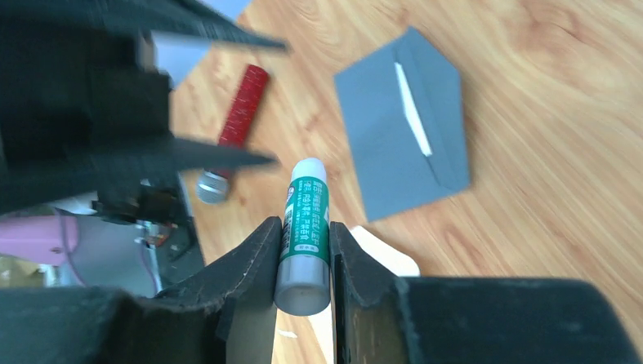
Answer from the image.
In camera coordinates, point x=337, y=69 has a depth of 50 centimeters.
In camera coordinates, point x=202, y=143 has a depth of 20 centimeters.
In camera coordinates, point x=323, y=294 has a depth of 12 centimeters.
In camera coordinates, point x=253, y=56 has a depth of 62 centimeters.
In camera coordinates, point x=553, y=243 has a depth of 31 centimeters.
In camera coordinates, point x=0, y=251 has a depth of 78 centimeters.
